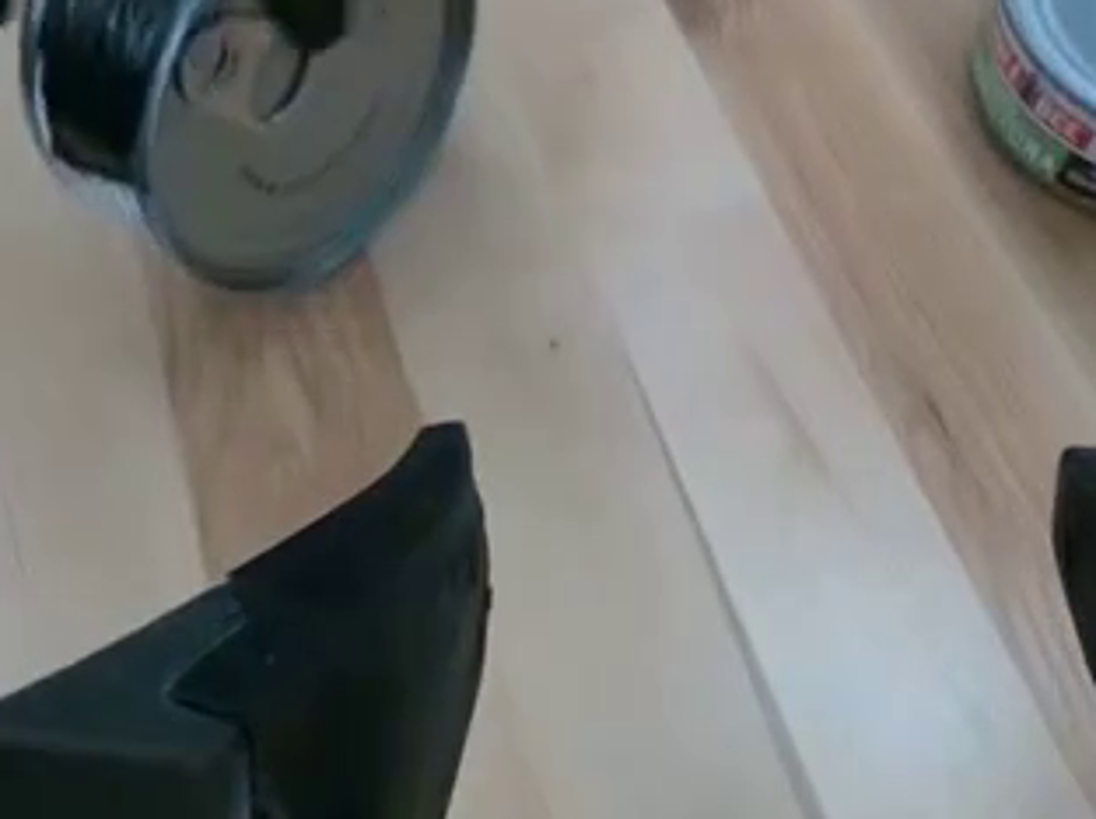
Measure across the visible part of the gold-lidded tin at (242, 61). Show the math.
Physical size ~ 8.5 cm
Edges: (26, 16), (454, 106)
Apparent size = sqrt((454 - 26)**2 + (106 - 16)**2) = 437 px
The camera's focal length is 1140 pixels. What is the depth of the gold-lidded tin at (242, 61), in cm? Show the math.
Distance from the camera = focal length * physical size / apparent size = 1140 * 8.5 / 437 = 22.2 cm
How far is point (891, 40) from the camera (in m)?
0.28
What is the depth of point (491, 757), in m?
0.20
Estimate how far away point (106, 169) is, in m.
0.19
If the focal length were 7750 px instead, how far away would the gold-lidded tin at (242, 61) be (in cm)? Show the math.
Distance from the camera = focal length * physical size / apparent size = 7750 * 8.5 / 437 = 150.7 cm
